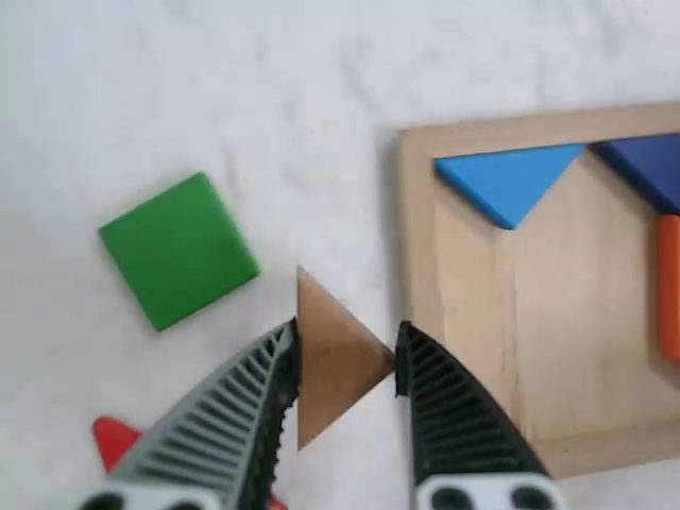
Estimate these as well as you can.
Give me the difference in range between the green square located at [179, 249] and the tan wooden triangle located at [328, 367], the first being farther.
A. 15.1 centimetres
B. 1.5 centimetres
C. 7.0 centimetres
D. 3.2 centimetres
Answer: D.
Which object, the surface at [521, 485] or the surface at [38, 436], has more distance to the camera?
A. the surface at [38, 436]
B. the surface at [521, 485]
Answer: A.
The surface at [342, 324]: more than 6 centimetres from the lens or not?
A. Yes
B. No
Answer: A.
